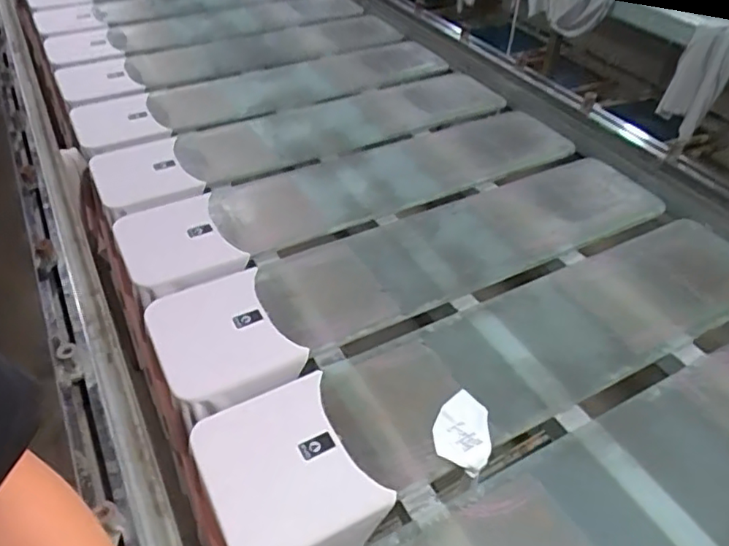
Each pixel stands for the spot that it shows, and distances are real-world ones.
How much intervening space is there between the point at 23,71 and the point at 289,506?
1.281 m

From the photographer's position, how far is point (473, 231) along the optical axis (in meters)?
0.949

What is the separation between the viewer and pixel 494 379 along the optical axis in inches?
29.77

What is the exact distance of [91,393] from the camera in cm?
70.1

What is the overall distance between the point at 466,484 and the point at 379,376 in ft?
0.567

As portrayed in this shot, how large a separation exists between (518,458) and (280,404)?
0.291m

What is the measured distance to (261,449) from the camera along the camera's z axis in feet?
2.227

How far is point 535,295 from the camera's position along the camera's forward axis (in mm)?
860

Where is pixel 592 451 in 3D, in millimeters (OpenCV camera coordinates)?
(268, 210, 686)

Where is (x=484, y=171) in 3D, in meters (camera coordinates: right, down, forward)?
(0.234, -0.197, 1.137)

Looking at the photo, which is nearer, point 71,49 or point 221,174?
point 221,174

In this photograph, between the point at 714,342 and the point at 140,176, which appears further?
the point at 140,176

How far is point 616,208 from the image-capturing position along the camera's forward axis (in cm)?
104.2

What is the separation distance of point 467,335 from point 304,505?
32.2 cm

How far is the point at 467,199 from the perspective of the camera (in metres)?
1.014

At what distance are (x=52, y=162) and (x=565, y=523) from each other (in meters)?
1.053

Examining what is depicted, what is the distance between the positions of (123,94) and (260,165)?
443mm

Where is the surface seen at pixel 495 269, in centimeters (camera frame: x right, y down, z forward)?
(20.2, -0.5, 89.6)

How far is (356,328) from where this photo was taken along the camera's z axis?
80.7cm

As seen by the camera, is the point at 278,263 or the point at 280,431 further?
the point at 278,263

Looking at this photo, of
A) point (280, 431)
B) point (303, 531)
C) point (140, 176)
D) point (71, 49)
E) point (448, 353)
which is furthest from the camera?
point (71, 49)

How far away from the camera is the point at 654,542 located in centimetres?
61.4

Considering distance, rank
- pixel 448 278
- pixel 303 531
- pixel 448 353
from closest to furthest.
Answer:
pixel 303 531 → pixel 448 353 → pixel 448 278
